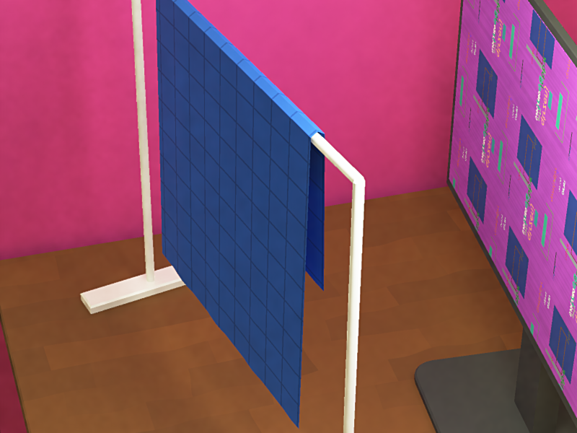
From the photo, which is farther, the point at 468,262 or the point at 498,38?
the point at 468,262

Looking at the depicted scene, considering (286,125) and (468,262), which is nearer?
(286,125)

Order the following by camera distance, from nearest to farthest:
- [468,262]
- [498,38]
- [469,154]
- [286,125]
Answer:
[286,125]
[498,38]
[469,154]
[468,262]

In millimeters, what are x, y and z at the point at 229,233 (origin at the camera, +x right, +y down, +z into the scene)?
(-56, 16, 1521)

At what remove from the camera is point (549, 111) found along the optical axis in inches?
55.97

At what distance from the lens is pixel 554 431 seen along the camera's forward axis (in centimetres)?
161.3

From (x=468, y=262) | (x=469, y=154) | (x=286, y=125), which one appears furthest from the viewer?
(x=468, y=262)

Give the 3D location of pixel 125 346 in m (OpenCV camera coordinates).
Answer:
(-0.178, 0.142, 1.738)

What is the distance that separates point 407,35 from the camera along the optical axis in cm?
187.5

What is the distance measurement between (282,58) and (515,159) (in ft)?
1.33

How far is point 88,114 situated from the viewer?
1.81 meters

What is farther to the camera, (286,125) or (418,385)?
(418,385)

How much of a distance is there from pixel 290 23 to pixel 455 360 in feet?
1.41

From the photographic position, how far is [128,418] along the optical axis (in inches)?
64.67

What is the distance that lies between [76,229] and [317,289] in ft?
0.99

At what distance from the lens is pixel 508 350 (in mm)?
1721

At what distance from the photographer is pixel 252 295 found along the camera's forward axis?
4.948 feet

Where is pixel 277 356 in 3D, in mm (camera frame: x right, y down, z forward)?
(-10, 132, 1491)

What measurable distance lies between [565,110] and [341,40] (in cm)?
51.6

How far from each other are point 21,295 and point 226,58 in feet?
1.69

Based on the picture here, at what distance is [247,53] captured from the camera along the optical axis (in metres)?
1.82

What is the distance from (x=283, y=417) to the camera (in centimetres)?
164.6

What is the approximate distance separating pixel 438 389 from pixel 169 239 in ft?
1.06
